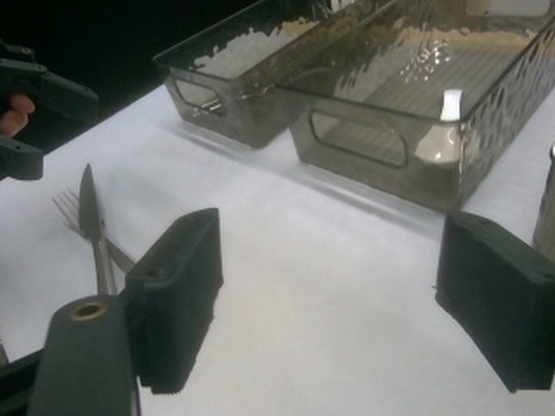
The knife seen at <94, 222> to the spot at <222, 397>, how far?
It comes to 21.4 centimeters.

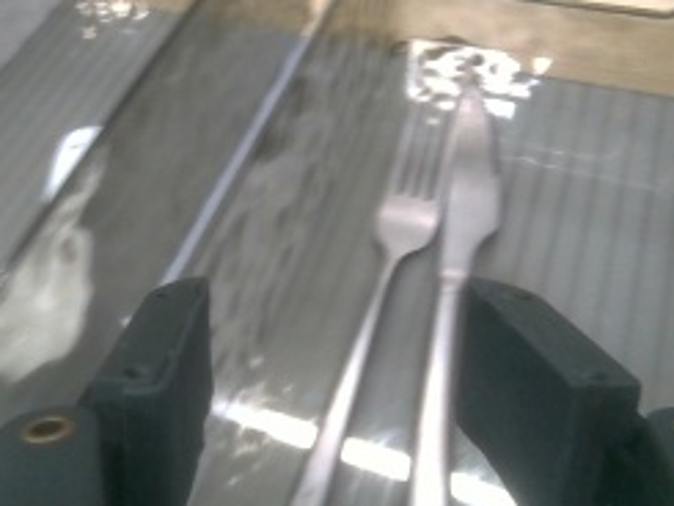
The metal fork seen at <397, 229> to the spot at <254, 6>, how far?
It comes to 10.9 centimeters.

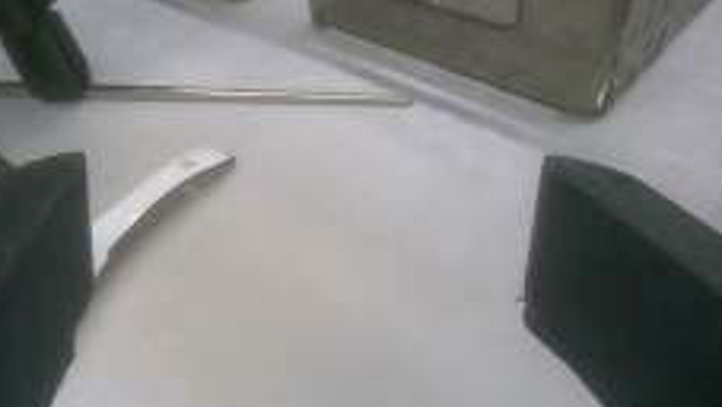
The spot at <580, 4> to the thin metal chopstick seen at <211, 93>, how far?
It comes to 15.9 centimeters.

